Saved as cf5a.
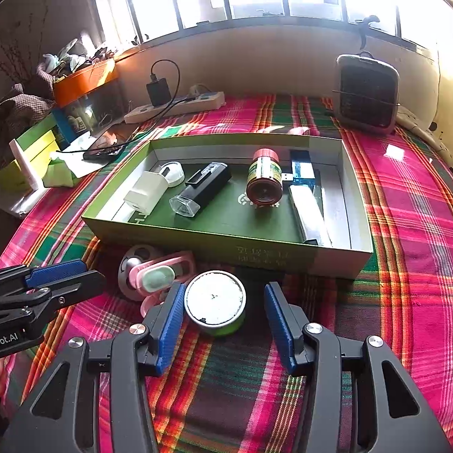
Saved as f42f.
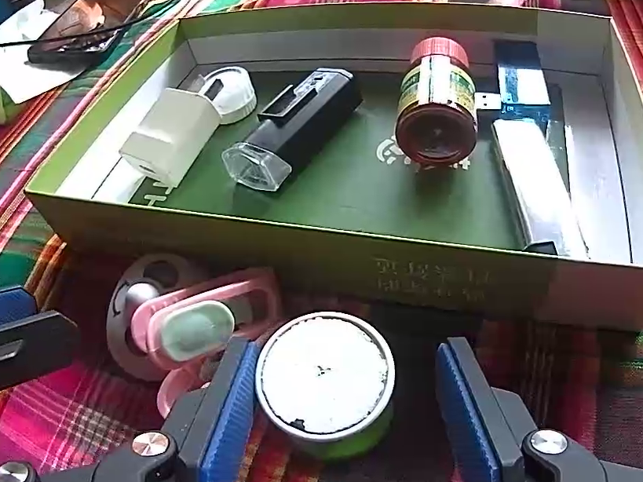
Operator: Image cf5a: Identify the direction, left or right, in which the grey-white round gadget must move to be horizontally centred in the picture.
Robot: right
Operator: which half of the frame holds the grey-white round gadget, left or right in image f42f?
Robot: left
